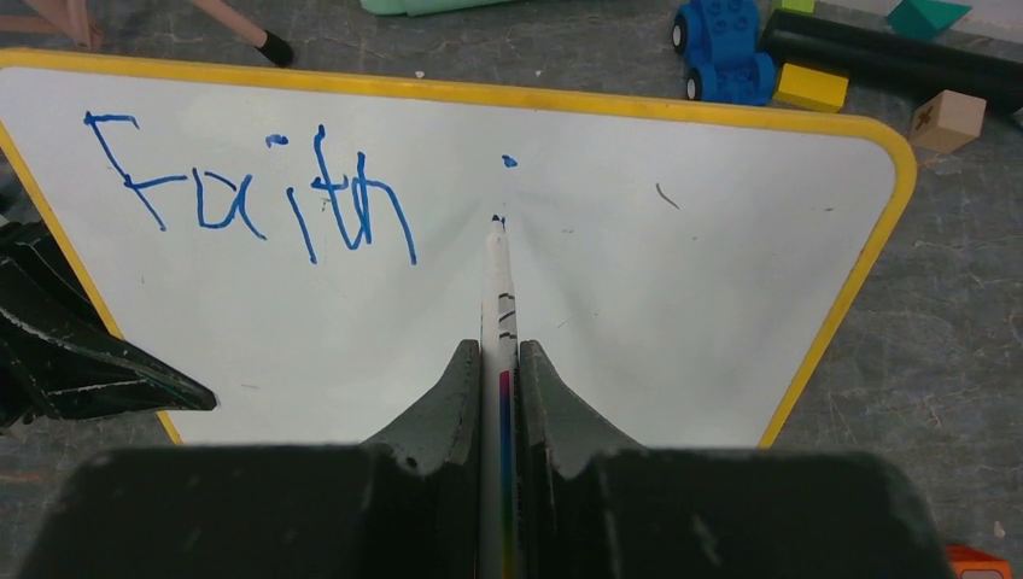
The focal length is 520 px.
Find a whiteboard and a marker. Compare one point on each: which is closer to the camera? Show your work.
Whiteboard: at (701, 216), depth ≈ 19.3 cm
Marker: at (498, 331), depth ≈ 13.8 cm
Compare the depths: 13.8 < 19.3
Closer: marker
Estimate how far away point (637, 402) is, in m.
0.255
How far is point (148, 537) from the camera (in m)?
0.031
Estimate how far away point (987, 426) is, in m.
0.361
